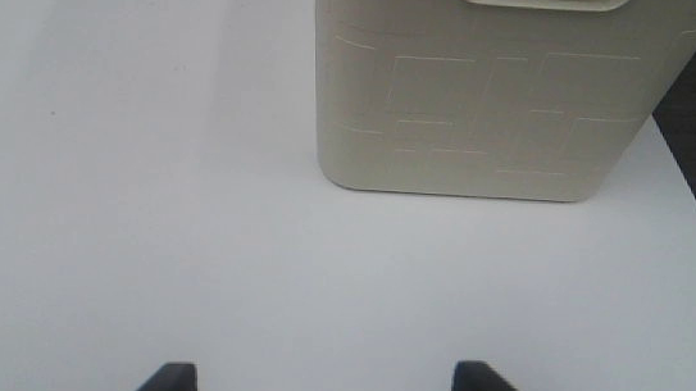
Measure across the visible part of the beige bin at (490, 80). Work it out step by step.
Real span ≈ 19.9 cm
Opposite edges: (315, 80), (674, 80)
Apparent span = 674 - 315 = 359 px
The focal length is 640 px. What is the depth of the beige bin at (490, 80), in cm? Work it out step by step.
Depth = focal length · real span / apparent span = 640 · 19.9 / 359 = 35.5 cm
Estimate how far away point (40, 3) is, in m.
0.563
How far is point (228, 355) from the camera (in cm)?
37.6
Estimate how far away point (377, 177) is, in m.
0.438
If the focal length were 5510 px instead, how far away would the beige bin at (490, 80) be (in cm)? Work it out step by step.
Depth = focal length · real span / apparent span = 5510 · 19.9 / 359 = 305.4 cm
